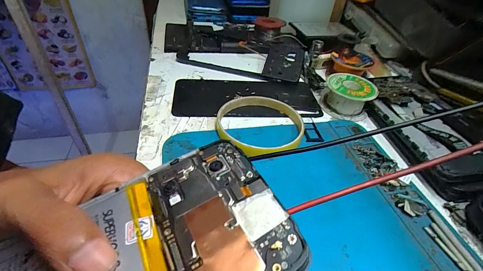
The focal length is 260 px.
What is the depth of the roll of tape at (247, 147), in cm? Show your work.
Endpoints: (214, 126), (304, 126)
True size ~ 8.7 cm
Size in pixels = 304 - 214 = 90 px
Distance = focal length * true size / size in pixels = 260 * 8.7 / 90 = 25.1 cm
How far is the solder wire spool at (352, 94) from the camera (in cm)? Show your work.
Endpoints: (320, 94), (378, 94)
True size ~ 6.3 cm
Size in pixels = 378 - 320 = 58 px
Distance = focal length * true size / size in pixels = 260 * 6.3 / 58 = 28.2 cm
